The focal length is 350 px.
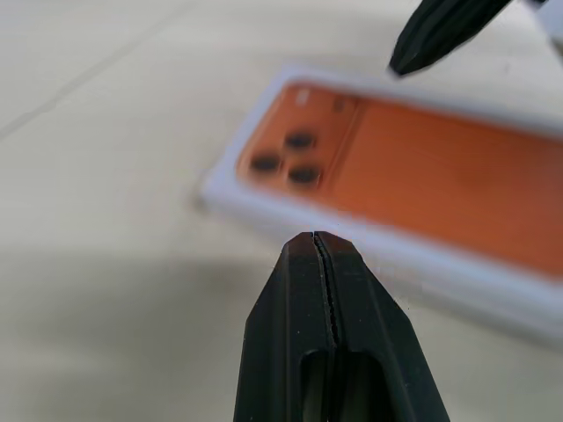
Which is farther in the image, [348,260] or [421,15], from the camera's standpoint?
[421,15]

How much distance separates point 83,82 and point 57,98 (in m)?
0.025

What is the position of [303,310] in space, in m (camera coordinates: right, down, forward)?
(0.004, 0.018, 0.062)

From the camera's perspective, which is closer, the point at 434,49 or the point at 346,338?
the point at 346,338

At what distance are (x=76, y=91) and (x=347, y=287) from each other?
273 mm

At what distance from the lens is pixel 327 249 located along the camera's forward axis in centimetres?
7.9

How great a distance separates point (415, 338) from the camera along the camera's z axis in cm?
6.2

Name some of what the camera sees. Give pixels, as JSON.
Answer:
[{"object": "phone", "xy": [422, 176]}]

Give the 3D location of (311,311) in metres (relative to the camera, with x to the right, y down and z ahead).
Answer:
(0.005, 0.018, 0.062)

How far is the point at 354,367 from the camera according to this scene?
5.8 centimetres

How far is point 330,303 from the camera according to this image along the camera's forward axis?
0.212 feet

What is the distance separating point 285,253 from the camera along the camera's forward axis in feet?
0.262

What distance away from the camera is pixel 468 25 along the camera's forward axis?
0.528 ft

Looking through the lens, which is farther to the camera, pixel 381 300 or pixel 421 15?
pixel 421 15

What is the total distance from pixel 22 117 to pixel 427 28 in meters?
0.256

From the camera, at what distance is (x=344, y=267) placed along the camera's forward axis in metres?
0.072

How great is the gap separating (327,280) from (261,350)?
0.019m

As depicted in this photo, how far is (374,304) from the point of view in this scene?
0.065 metres
